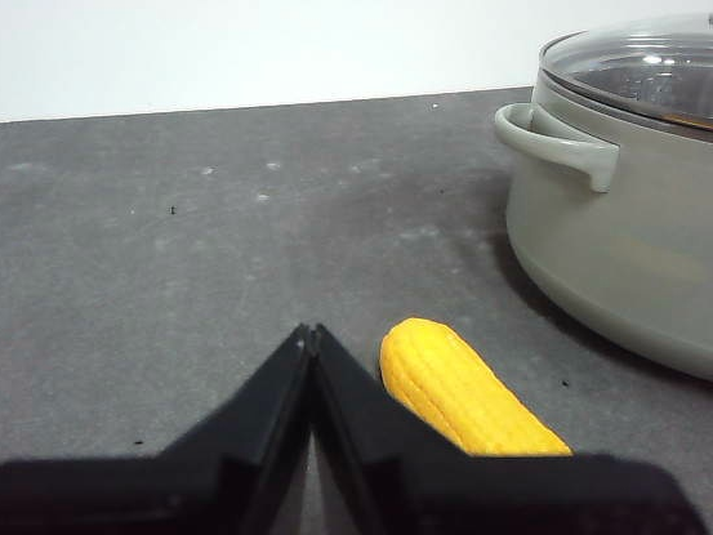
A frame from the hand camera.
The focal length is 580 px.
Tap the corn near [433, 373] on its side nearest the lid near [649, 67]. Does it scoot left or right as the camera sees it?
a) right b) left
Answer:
b) left
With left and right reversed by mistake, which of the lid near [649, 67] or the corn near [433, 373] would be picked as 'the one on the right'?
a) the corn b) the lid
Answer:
a) the corn
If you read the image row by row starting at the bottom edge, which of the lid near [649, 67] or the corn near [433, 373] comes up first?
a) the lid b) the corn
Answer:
b) the corn
